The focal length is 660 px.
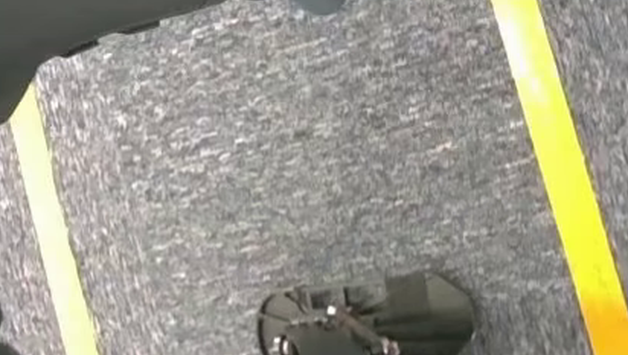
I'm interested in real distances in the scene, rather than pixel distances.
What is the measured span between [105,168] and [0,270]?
7.25 inches

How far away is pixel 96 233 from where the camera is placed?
78.7 centimetres

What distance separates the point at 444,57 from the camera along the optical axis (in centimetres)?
61.8

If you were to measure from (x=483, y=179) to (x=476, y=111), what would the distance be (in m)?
0.065

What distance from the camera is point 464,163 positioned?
62.3 cm

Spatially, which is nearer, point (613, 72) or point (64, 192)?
point (613, 72)

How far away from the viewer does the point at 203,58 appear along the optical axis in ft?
2.336

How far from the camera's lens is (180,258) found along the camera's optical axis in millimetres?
751

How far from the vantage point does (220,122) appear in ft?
2.344

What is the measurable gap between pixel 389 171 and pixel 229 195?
177mm

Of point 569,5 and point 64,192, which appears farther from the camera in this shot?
point 64,192

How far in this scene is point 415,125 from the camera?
0.637 meters

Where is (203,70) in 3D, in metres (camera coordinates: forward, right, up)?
(0.714, -0.113, 0.113)

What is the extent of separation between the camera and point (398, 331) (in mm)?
634

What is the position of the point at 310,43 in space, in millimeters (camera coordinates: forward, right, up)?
(666, -2, 135)

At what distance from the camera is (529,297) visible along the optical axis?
2.019ft

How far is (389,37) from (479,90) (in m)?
0.103

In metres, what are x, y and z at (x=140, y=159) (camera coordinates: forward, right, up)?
(0.755, -0.183, 0.021)

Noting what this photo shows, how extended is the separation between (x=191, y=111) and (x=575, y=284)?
1.406 feet

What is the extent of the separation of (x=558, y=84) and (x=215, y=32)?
1.161ft
